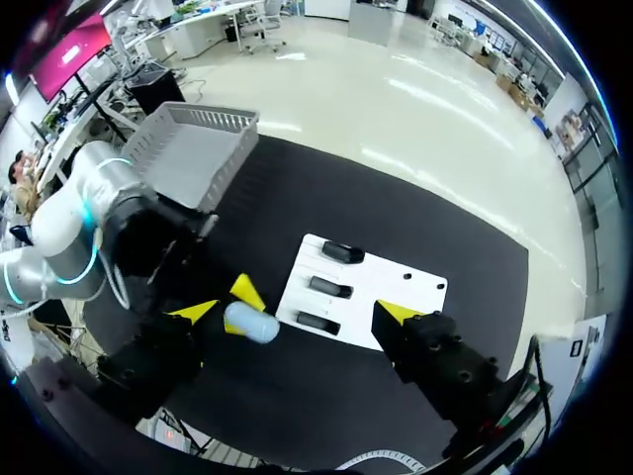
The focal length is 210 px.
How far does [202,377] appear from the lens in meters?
0.28

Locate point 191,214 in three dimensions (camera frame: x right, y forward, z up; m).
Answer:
(-0.231, 0.382, 0.035)

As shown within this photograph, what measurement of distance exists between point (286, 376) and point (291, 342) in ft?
0.21

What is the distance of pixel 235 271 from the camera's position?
0.35 metres

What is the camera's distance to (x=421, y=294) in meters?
0.33

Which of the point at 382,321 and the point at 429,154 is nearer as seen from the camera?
the point at 382,321

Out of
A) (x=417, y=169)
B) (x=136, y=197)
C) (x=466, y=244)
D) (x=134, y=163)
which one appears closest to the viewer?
(x=136, y=197)

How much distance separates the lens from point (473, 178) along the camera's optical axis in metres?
1.31

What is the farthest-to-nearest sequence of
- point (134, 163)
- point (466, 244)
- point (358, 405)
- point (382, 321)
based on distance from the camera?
1. point (134, 163)
2. point (466, 244)
3. point (358, 405)
4. point (382, 321)

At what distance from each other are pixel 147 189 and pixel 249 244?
0.664ft

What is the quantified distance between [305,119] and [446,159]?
1.22 metres

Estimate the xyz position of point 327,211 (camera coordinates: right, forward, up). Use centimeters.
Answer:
(4.3, 38.3, 3.7)

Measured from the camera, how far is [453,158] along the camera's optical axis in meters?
1.38

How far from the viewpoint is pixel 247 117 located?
0.39 meters

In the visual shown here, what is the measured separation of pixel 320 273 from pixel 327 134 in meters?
1.38

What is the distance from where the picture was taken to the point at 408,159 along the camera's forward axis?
1.36 meters

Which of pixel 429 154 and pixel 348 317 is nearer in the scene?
pixel 348 317

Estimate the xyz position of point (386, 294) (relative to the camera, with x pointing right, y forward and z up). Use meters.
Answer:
(0.140, 0.329, -0.108)

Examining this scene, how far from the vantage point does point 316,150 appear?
43.2 centimetres

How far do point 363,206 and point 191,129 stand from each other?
491 mm

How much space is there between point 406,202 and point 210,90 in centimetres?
233.5

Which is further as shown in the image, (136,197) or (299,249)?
(299,249)

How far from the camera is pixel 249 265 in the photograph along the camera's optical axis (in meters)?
0.35
